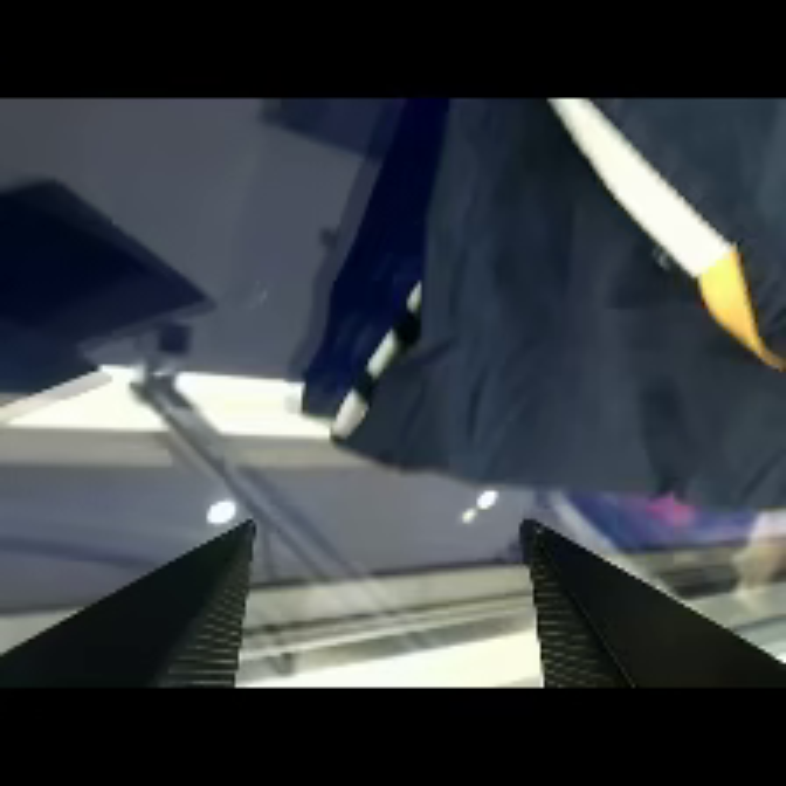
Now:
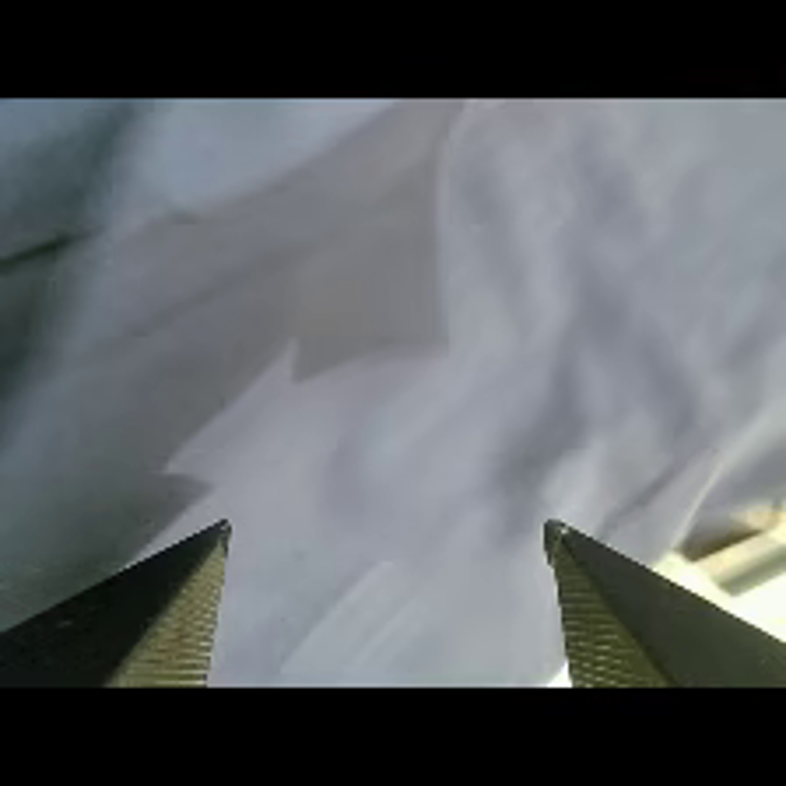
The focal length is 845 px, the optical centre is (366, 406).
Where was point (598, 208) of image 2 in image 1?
out of view
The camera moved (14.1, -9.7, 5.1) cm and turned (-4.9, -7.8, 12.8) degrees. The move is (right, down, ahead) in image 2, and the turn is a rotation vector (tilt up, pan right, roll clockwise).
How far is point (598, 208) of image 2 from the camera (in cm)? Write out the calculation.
Match in image 1: out of view, so can't triangulate
Depth by eye ≈ 25.3 cm
